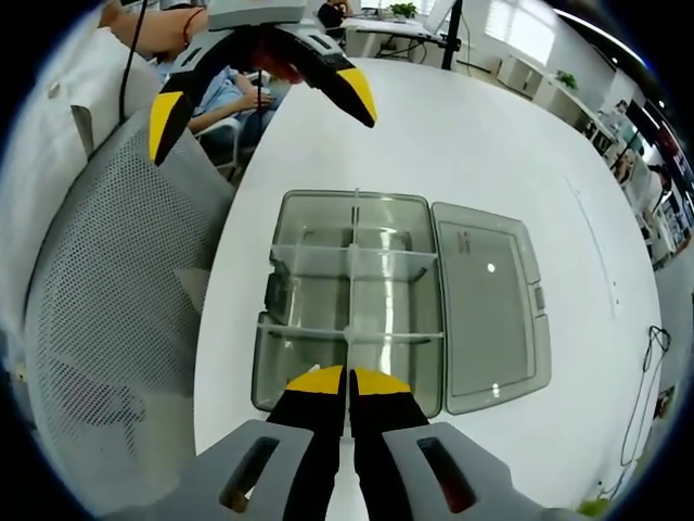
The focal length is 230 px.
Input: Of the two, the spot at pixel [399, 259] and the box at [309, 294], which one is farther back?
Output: The box at [309, 294].
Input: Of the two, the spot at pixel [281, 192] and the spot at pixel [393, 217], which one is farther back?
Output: The spot at pixel [281, 192].
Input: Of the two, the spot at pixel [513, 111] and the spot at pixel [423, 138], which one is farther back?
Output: The spot at pixel [513, 111].
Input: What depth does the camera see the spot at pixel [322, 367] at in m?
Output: 0.16 meters.
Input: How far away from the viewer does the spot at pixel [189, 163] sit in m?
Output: 0.18 meters.
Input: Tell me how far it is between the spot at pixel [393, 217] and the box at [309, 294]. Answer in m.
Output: 0.10 meters.
